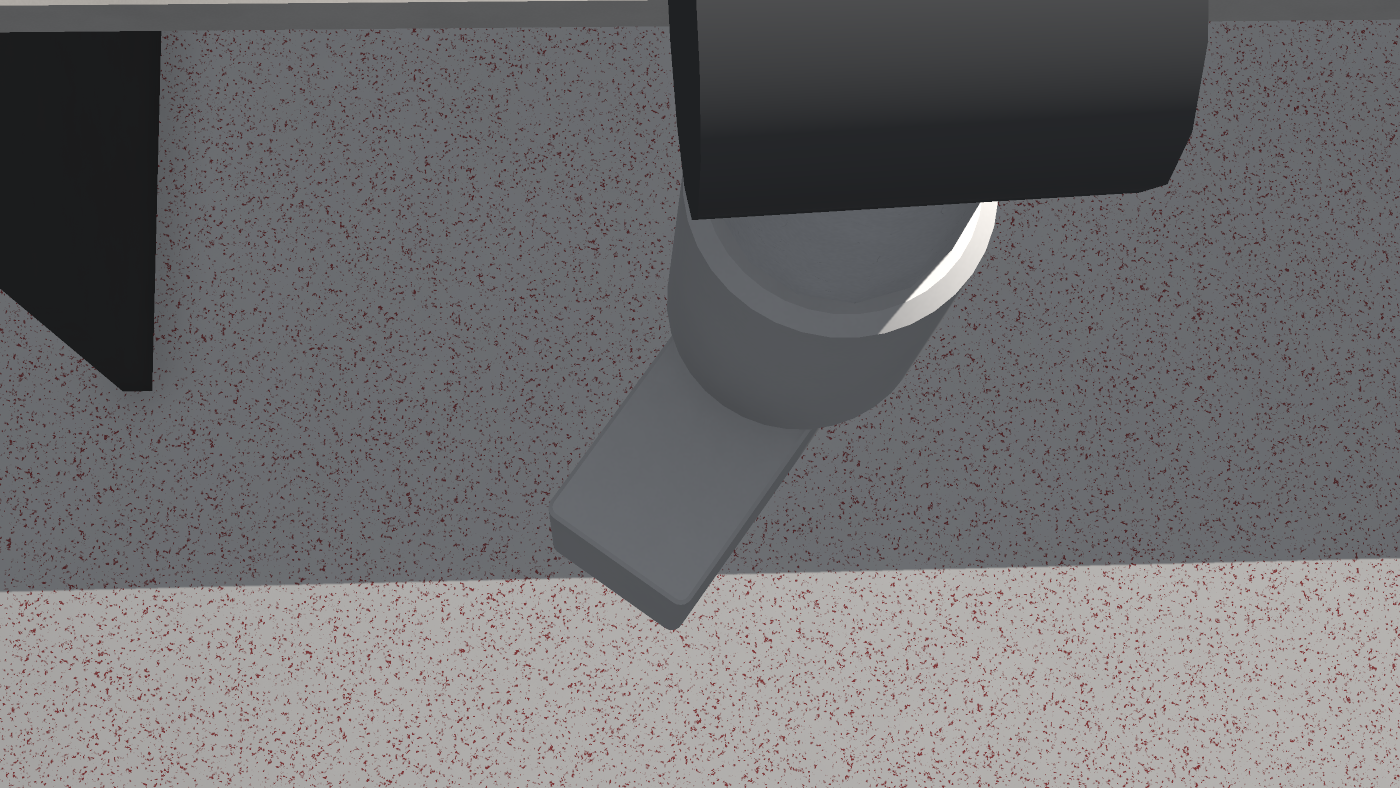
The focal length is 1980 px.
From where this photo was taken, how far away is the surface at (791, 455)?
A: 0.699 m B: 0.382 m C: 0.209 m D: 0.114 m
B: 0.382 m
From the surface at (903, 163), how far is the surface at (986, 156)?
0.010 m
the depth at the surface at (692, 235)?
A: 0.666 m B: 1.410 m C: 0.315 m D: 0.149 m
C: 0.315 m
Is the surface at (986, 156) more than 0.33 m from where the picture was taken?
A: No B: Yes
A: No
Is it the surface at (349, 496) or the surface at (727, 248) that's farther from the camera?
A: the surface at (727, 248) B: the surface at (349, 496)
B: the surface at (349, 496)
Guess how far the surface at (260, 707) is from the lens.
A: 1.330 m B: 1.945 m
A: 1.330 m
Distance of the surface at (903, 163) from camera < 0.48 m?
A: No B: Yes
B: Yes
